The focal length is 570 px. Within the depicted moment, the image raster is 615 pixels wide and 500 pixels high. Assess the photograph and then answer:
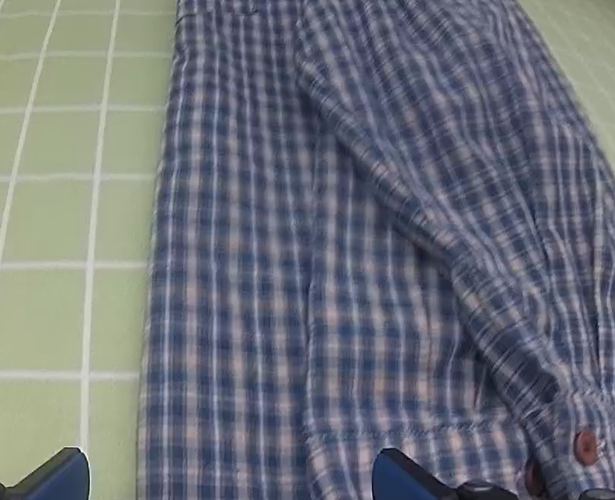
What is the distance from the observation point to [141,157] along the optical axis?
0.235 meters

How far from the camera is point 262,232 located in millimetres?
214

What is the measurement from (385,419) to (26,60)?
0.808ft

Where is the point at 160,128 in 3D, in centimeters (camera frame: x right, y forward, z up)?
(-6.6, 24.8, 5.7)

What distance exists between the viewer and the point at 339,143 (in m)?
0.238

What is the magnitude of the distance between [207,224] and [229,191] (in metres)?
0.019

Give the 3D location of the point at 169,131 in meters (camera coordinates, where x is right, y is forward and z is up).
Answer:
(-0.058, 0.233, 0.051)

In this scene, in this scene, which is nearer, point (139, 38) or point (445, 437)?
point (445, 437)

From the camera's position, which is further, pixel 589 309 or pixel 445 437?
pixel 589 309

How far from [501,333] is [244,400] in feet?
0.324

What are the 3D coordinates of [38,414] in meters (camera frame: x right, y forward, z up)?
(-0.086, 0.160, -0.052)

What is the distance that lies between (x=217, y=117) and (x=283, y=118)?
31 millimetres

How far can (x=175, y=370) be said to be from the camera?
171mm

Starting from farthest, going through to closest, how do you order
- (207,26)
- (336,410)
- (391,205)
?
1. (207,26)
2. (391,205)
3. (336,410)

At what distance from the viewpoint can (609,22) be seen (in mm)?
519

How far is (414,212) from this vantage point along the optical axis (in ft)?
0.716

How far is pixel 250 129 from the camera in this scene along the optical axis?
0.240 meters

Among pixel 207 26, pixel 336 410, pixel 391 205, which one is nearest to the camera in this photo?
pixel 336 410

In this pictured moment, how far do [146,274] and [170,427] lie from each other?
0.208ft

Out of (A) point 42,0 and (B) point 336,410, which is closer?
(B) point 336,410

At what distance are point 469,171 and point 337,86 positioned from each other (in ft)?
0.228

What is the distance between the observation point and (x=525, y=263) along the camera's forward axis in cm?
22.8

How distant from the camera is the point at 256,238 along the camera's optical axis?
21.2 centimetres
